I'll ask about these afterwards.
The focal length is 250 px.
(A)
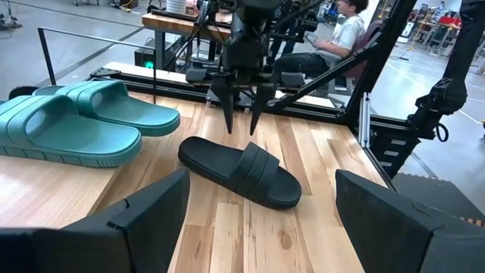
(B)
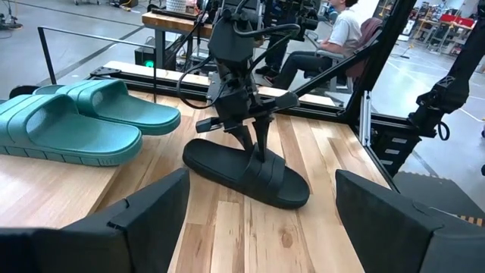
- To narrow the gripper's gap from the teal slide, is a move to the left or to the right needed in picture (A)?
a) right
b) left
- b) left
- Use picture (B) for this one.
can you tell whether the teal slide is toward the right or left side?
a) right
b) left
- b) left
